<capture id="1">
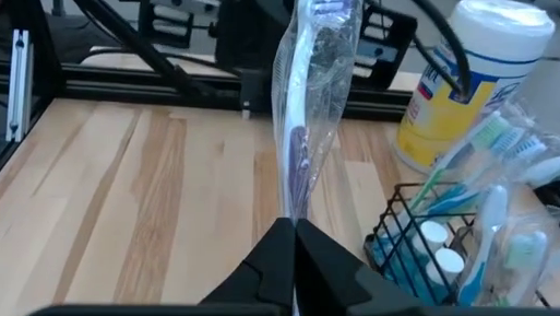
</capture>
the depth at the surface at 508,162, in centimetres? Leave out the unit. 27.5
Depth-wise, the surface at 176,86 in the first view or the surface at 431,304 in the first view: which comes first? surface at 431,304 in the first view
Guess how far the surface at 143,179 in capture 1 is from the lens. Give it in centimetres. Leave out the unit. 44.1
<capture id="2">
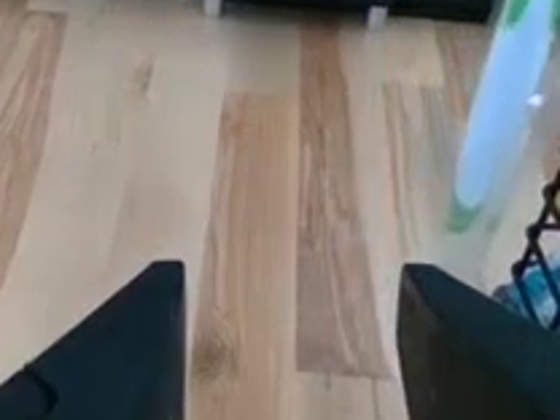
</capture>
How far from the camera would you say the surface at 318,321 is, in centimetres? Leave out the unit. 39.0
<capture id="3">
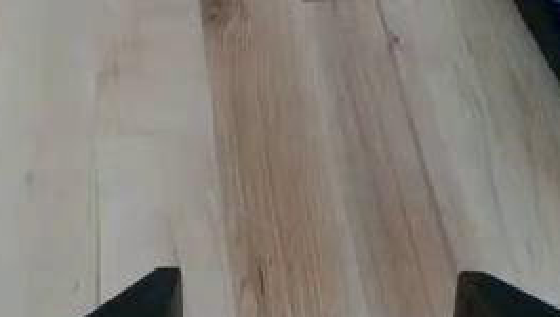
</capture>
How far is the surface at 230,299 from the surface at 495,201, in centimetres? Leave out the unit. 10.3
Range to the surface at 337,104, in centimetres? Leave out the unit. 26.9
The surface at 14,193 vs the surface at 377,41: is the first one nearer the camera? Yes.
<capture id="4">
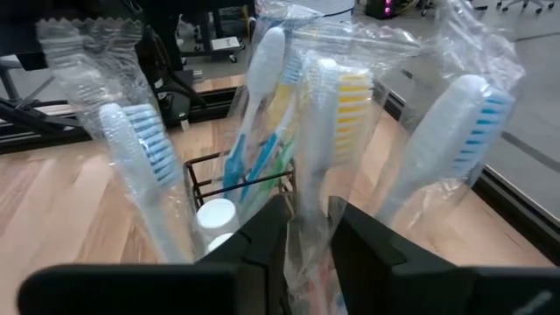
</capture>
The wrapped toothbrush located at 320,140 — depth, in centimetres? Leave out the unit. 8.3
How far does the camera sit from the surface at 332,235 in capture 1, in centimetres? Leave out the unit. 41.8
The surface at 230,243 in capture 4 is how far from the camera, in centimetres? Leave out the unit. 6.8
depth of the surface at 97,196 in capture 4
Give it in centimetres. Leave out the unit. 33.4
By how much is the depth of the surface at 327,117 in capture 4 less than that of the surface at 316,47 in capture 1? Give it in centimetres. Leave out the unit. 3.5
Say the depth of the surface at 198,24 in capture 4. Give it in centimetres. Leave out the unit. 336.9
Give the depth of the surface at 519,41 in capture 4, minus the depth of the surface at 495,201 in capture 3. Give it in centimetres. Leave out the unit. 301.5
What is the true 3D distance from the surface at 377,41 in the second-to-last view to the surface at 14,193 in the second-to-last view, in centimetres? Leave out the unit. 15.6
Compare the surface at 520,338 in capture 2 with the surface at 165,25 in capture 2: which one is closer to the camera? surface at 520,338 in capture 2
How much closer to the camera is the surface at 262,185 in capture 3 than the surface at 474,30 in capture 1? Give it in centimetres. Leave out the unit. 15.5
